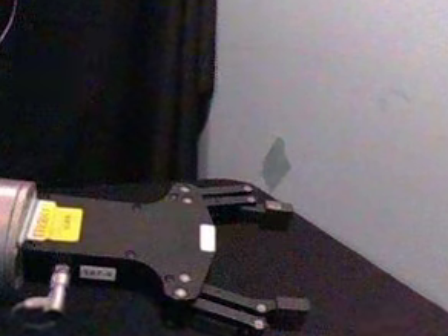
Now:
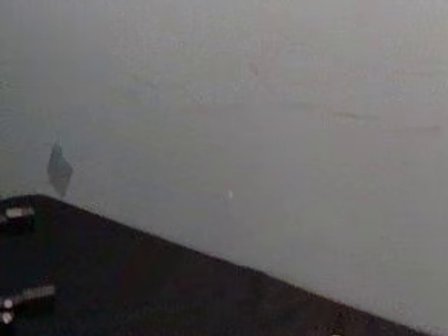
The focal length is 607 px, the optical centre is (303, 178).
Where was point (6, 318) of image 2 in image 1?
[258, 324]
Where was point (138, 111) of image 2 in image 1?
[383, 124]
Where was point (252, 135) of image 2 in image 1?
out of view
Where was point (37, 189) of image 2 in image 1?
[247, 177]
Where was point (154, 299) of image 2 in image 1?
[364, 331]
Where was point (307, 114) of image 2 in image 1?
out of view
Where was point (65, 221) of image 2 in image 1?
hidden
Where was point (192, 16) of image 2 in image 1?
out of view
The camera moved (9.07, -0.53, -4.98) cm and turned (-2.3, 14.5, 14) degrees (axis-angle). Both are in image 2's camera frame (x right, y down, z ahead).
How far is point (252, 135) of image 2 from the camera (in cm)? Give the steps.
Same point in image 1: out of view, so can't triangulate
Depth by eye ≈ 57.5 cm
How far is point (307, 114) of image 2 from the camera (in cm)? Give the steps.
Same point in image 1: out of view, so can't triangulate
Depth by eye ≈ 52.5 cm
